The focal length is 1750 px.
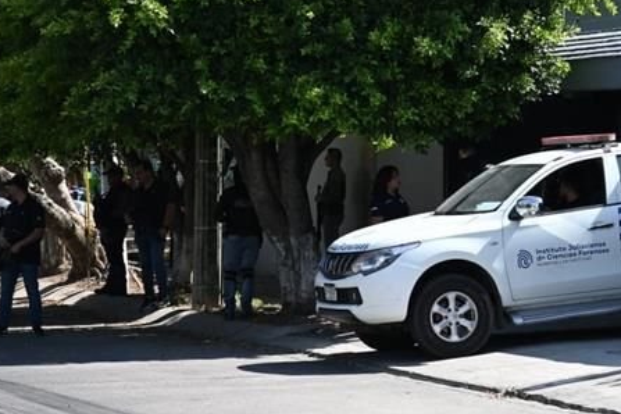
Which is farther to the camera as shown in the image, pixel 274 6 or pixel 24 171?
pixel 24 171

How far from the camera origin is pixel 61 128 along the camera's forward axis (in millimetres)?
19453

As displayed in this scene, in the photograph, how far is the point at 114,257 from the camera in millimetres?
24149

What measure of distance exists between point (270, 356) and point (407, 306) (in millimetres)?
2076

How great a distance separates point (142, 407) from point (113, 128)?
533 centimetres

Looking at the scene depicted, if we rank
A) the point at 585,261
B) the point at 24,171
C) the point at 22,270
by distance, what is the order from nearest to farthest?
the point at 585,261 < the point at 22,270 < the point at 24,171

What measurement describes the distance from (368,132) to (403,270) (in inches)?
89.9

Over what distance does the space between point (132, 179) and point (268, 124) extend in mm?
4443

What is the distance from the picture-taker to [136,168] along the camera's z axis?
2275 cm

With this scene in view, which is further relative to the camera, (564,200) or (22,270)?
(22,270)

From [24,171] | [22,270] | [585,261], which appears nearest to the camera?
[585,261]

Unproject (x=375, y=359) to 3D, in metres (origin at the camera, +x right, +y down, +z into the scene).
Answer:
(0.65, 1.52, 17.47)

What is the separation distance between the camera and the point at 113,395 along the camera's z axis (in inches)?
590

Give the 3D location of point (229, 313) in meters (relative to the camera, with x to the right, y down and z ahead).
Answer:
(-0.95, 1.25, 20.78)

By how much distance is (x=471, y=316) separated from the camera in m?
17.0

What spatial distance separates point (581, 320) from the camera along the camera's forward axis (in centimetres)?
1944

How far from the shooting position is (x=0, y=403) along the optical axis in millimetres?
14415

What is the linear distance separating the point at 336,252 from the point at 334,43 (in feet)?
8.17

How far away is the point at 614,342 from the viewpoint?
17527 millimetres

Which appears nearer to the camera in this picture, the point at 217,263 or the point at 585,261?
the point at 585,261

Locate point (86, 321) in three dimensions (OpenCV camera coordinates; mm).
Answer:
(-2894, 1484, 22974)

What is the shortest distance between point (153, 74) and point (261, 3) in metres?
1.35

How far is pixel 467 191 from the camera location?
18.0 meters
